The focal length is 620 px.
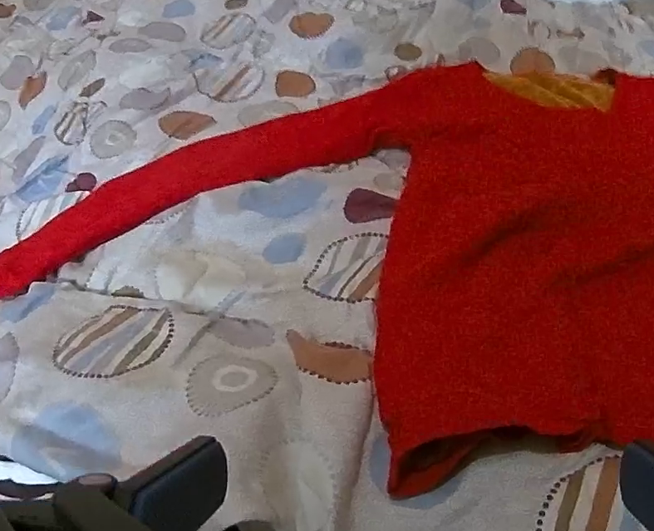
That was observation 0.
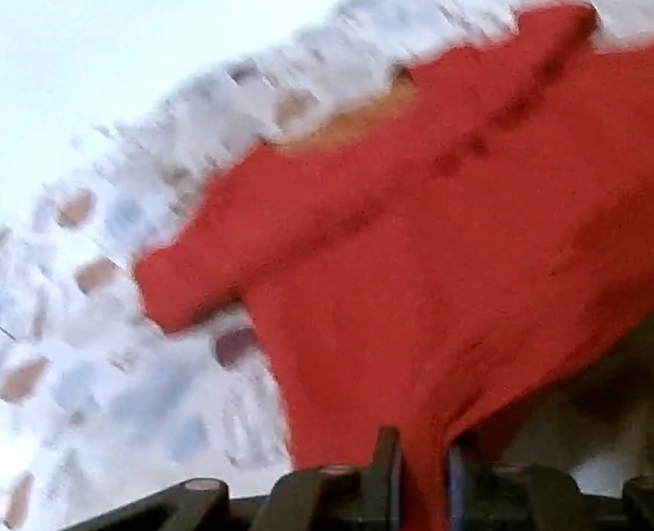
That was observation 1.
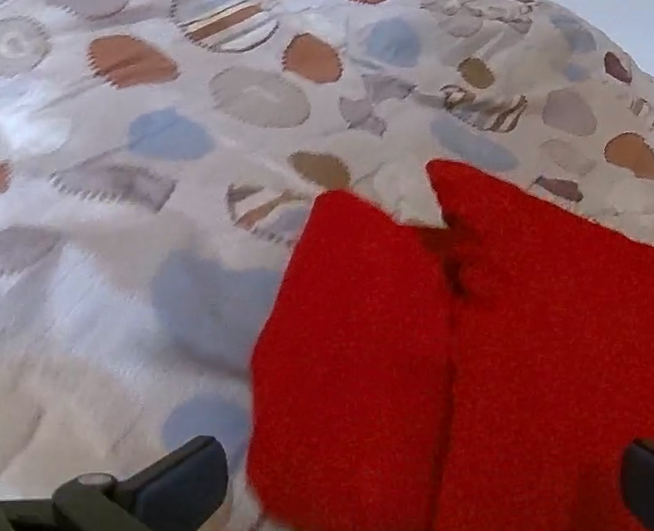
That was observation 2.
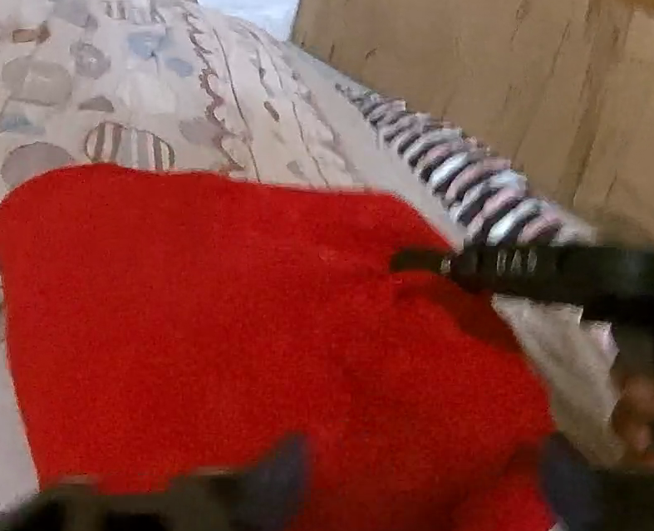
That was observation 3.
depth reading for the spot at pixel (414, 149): 75 cm
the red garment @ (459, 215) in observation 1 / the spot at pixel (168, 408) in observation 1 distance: 21 cm
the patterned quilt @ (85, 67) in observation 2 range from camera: 34 cm
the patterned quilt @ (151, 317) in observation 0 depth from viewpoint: 38 cm
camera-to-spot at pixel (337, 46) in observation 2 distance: 48 cm
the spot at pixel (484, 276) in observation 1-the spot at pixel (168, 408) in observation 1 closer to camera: The spot at pixel (484, 276) in observation 1
